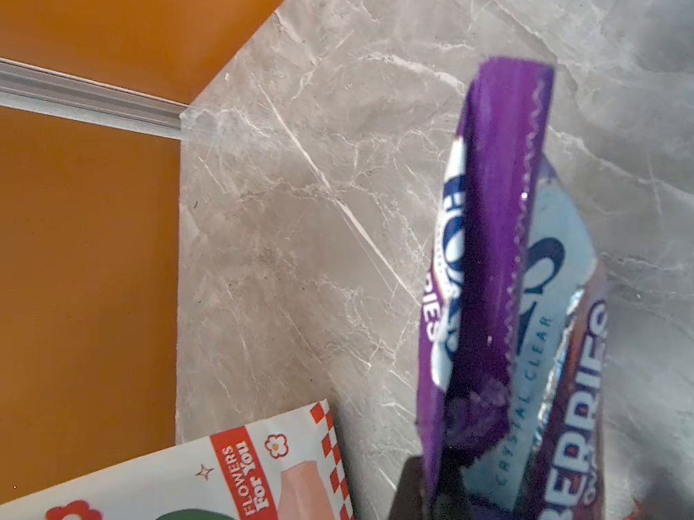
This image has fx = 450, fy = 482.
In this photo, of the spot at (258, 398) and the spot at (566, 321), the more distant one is the spot at (258, 398).
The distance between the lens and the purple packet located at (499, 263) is 82 millimetres.
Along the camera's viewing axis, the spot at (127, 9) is 548 millimetres out.
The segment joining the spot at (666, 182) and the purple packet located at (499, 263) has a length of 154 millimetres.
